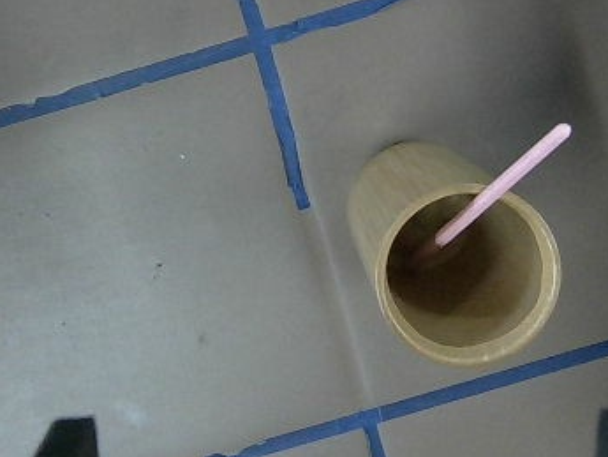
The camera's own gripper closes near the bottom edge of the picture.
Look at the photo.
Quick check: fingertips to the wooden cup, along the approach axis, how far?
Answer:
0.241 m
Do you need to move left to be aligned with the wooden cup?
Answer:
No
